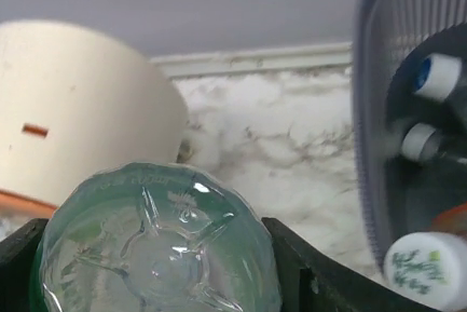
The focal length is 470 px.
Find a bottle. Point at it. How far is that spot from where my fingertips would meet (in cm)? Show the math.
Where the fingertips would meet: pixel (154, 227), depth: about 14.9 cm
Bottle: pixel (154, 290), depth: about 10.5 cm
Forward = object depth - fingertip depth = 10.5 - 14.9 = -4.4 cm
Right of the fingertips: about 0.2 cm
Down from the fingertips: about 0.9 cm
Total distance = sqrt(forward^2 + right^2 + down^2) = sqrt((-4.4)^2 + 0.2^2 + 0.9^2) = 4.5 cm
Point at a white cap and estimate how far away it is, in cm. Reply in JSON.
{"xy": [434, 266], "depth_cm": 17.1}
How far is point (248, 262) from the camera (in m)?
0.111
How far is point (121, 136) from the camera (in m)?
0.426
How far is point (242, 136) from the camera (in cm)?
58.6
